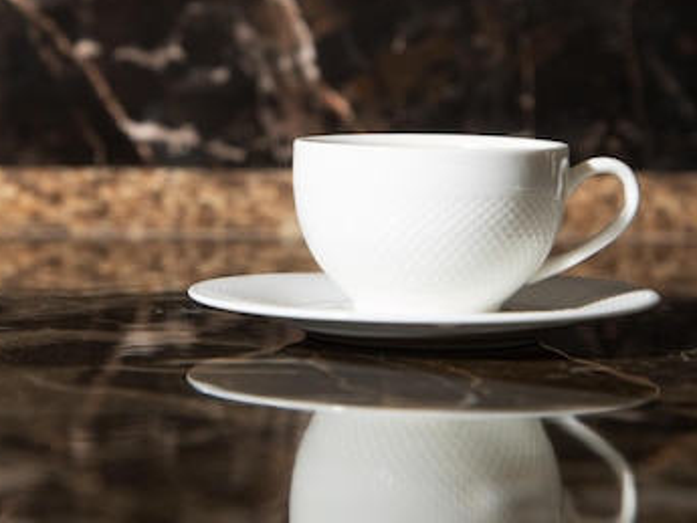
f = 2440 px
The coffee cup handle seen at (609, 229) — real length?
(A) 1.4 cm
(B) 4.7 cm
(C) 2.5 cm
(D) 0.7 cm
-> B
What's your best estimate of how long the white coffee cup is?
(A) 10.4 cm
(B) 5.0 cm
-> A
How far does the cup rim seen at (435, 142) extend at its longest?
(A) 15.6 cm
(B) 9.3 cm
-> B
